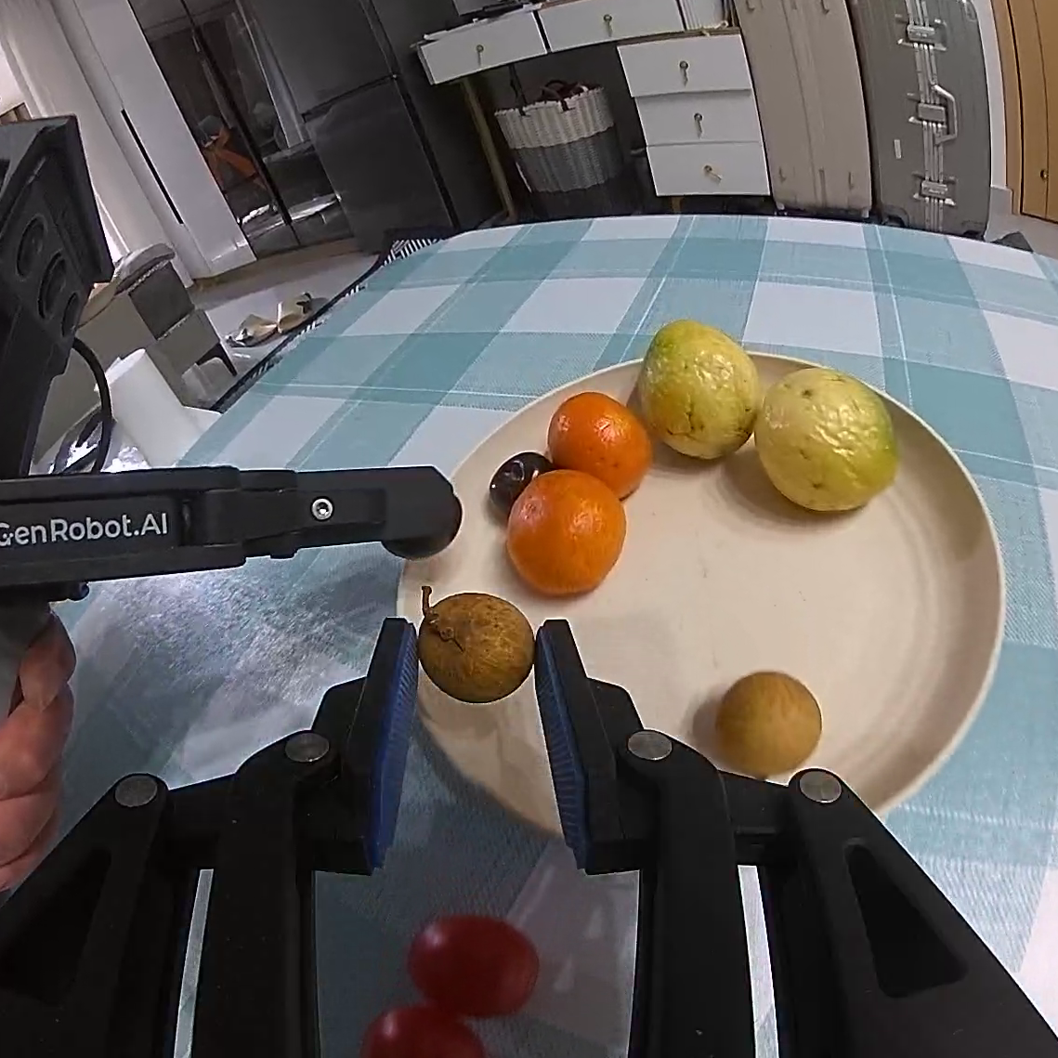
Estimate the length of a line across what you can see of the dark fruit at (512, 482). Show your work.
True size ≈ 2.7 cm
Edges: (491, 503), (541, 454)
Apparent size = sqrt((541 - 491)^2 + (503 - 454)^2) = 70 px
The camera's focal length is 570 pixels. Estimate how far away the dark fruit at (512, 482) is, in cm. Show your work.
Distance from the camera = focal length * true size / apparent size = 570 * 2.7 / 70 = 22.0 cm
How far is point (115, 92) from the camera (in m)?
2.248
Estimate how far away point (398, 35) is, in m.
1.582
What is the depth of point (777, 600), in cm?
16.9
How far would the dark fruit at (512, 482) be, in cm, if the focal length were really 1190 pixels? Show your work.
Distance from the camera = focal length * true size / apparent size = 1190 * 2.7 / 70 = 45.9 cm
